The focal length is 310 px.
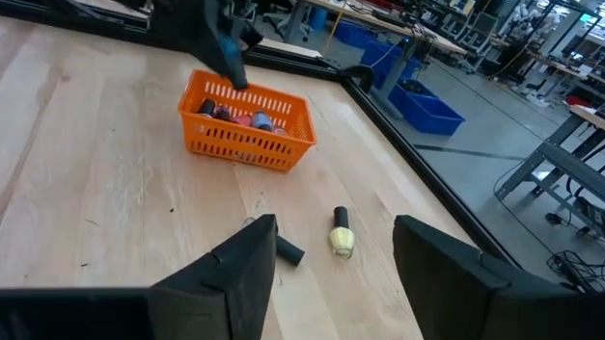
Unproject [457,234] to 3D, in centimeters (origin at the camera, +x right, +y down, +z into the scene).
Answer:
(20.7, 8.6, 41.4)

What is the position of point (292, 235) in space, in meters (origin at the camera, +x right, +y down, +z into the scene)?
(-0.010, 0.066, 0.313)

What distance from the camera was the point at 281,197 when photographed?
1.152ft

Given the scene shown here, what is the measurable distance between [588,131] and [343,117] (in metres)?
2.74

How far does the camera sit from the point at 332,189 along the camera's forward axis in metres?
0.40

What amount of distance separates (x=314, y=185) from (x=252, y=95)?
14.8cm

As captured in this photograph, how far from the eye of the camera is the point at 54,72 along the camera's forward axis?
381 millimetres

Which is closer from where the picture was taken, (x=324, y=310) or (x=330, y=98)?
(x=324, y=310)

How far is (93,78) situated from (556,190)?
313.8cm

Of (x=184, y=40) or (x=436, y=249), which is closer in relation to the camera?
(x=436, y=249)

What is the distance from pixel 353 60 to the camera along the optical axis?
11.668 feet

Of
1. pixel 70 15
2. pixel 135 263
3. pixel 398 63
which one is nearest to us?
pixel 135 263

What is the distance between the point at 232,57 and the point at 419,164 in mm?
341

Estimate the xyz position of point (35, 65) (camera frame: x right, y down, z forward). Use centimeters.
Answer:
(-32.5, -12.8, 37.9)

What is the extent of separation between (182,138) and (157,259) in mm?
169

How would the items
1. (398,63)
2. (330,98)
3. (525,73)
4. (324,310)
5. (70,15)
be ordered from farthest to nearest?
(525,73) > (398,63) > (330,98) > (70,15) > (324,310)

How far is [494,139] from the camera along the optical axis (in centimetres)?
359.6

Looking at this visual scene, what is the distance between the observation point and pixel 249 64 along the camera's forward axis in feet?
2.01

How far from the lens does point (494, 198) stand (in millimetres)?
2470

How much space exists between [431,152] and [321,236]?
2.66 meters

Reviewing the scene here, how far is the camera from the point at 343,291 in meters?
0.28

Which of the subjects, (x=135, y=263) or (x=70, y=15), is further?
(x=70, y=15)

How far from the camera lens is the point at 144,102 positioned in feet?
1.31
